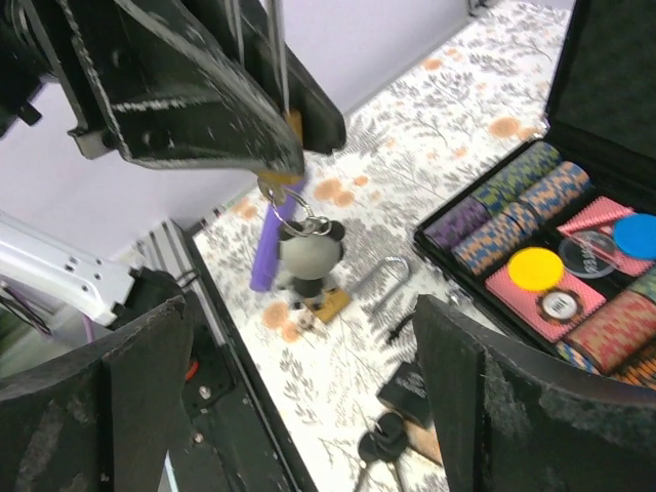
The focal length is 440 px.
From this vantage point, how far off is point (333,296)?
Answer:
553 mm
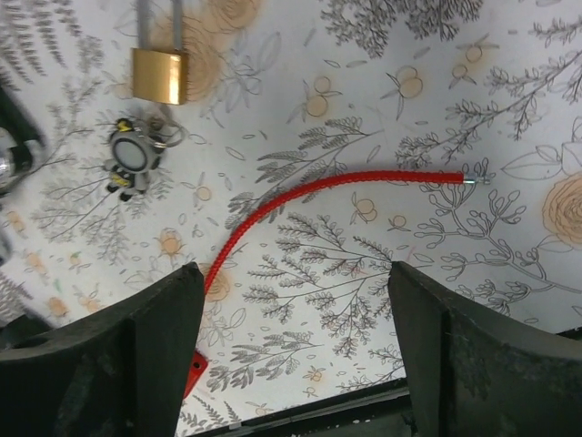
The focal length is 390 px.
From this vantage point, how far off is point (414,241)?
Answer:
218 mm
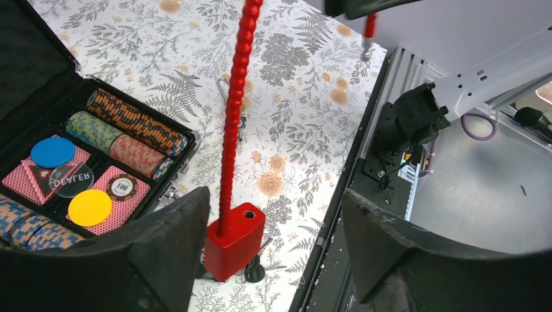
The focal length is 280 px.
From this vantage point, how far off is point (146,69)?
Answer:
505 mm
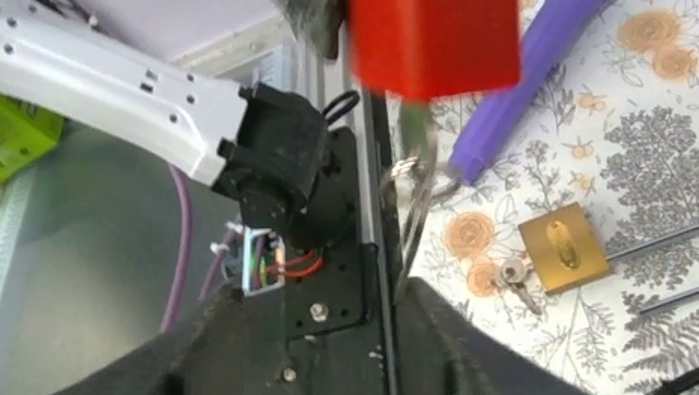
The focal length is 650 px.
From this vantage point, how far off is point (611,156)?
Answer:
487 mm
